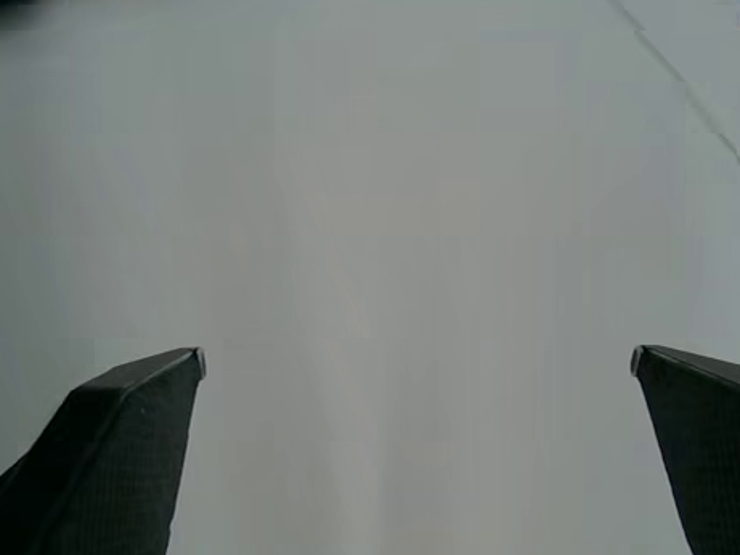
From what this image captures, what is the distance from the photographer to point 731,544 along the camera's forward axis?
2.92 inches

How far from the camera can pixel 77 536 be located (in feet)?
0.193

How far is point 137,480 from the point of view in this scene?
0.242ft

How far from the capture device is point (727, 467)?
75mm

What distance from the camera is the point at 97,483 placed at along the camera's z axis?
0.063 m

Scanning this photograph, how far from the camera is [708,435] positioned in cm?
8.0

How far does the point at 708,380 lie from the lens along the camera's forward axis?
0.081m

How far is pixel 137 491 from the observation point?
0.073m

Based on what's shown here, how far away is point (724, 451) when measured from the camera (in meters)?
0.076
